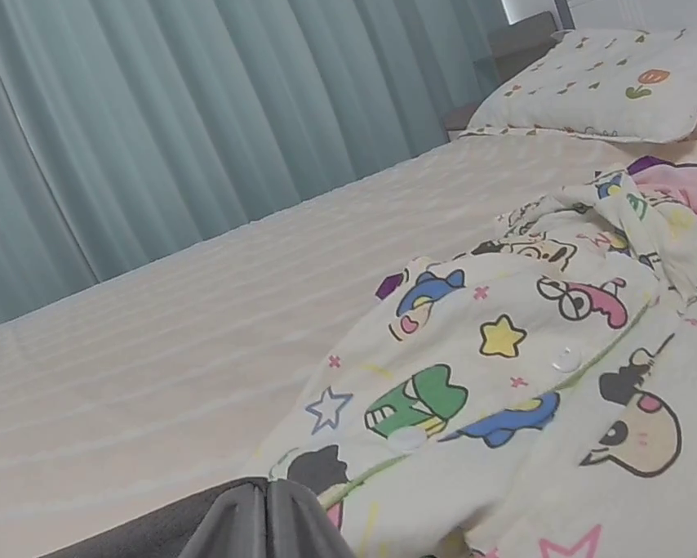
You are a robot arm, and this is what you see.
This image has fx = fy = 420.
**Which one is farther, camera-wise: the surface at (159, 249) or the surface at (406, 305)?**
surface at (159, 249)

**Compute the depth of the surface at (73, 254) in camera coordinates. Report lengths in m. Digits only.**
1.31

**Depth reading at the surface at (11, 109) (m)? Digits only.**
1.10

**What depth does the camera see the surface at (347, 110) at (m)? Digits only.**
1.36

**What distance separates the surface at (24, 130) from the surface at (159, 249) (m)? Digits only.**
0.65

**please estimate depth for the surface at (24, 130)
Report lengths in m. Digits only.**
1.12

